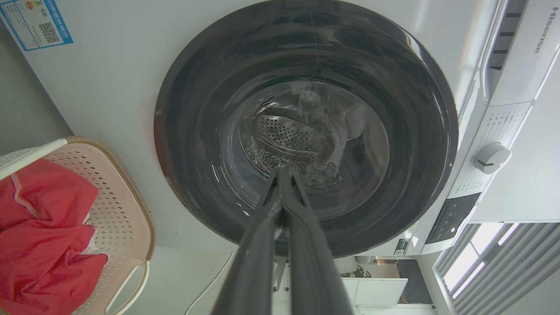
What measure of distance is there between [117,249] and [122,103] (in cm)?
30.9

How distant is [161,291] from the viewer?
717 millimetres

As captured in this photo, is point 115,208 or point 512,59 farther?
point 115,208

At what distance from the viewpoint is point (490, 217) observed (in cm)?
49.0

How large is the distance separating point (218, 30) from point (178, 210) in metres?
0.375

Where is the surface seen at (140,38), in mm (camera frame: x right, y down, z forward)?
(-204, -187, 300)

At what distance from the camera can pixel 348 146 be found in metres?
0.381

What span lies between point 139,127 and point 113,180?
11.3cm

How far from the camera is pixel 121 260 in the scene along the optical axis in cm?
44.5

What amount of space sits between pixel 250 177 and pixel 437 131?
33.4cm

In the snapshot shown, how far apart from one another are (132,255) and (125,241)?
0.036 metres

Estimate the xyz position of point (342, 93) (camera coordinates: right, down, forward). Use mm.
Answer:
(90, -107, 310)

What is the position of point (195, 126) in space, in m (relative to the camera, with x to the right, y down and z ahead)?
(-0.137, -0.066, 0.344)

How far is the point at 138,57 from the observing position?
314 mm

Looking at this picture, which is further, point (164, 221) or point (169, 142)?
point (164, 221)

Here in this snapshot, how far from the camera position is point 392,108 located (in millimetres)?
298

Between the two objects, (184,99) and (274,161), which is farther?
(274,161)

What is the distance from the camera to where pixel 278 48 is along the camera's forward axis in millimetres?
276

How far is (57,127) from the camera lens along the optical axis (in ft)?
1.289

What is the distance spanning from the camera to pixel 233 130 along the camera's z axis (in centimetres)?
37.5

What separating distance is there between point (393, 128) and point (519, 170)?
0.346 meters
